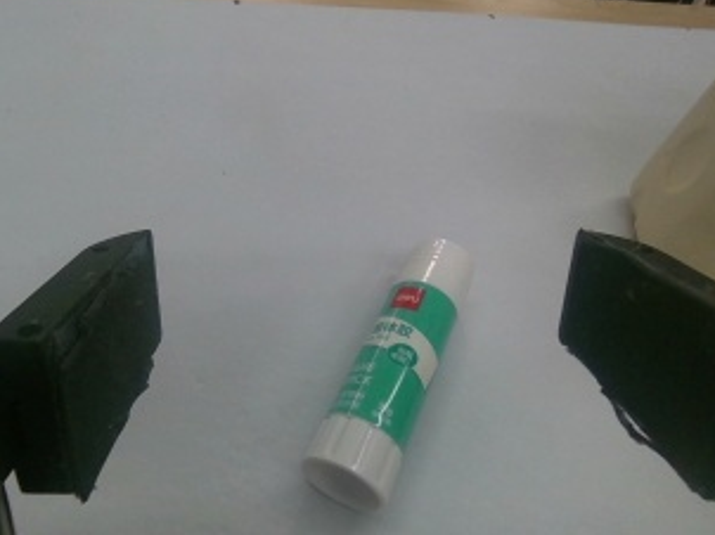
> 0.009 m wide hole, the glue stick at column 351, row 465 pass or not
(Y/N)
N
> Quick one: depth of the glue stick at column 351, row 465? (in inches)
5.2 in
